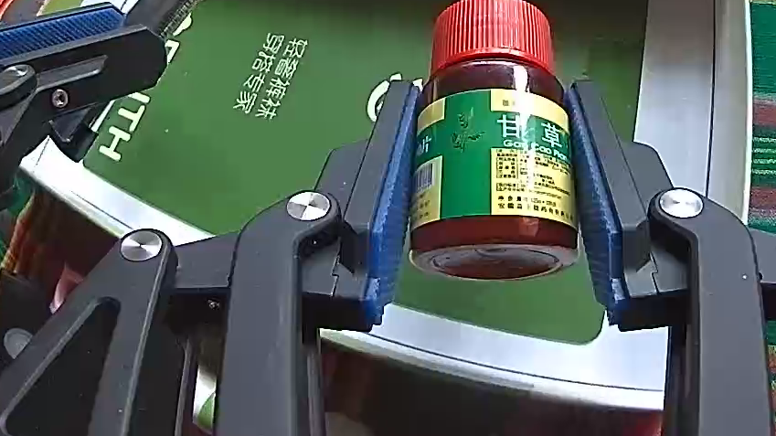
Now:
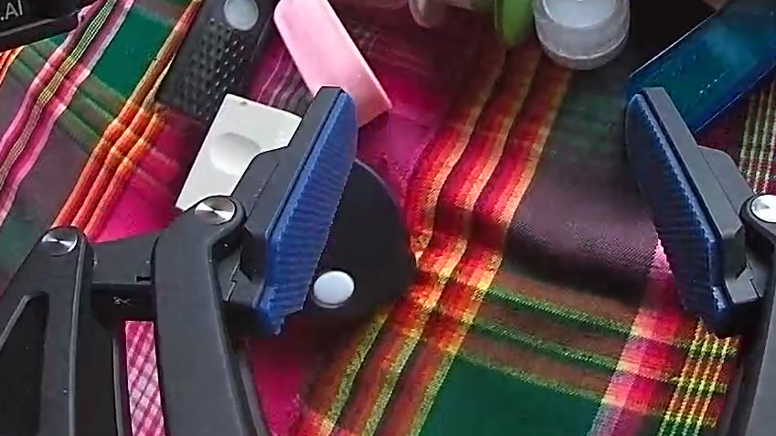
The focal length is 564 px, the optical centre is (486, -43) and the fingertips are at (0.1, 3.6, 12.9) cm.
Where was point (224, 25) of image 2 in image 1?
[6, 353]
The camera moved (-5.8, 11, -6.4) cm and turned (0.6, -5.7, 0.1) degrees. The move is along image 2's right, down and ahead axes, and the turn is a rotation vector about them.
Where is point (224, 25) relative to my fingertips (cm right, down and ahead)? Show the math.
Same point in image 1: (6, 353)
Lens distortion: too large to triangulate
Estimated depth ≈ 17.2 cm
Right of the camera ≈ -8.7 cm
Down from the camera ≈ 2.2 cm
Offset = (right, down, depth) - fingertips = (-8.7, 2.2, 17.2) - (0.1, 3.6, 12.9) = (-8.8, -1.4, 4.3) cm
Is that point where the fingertips would close? no
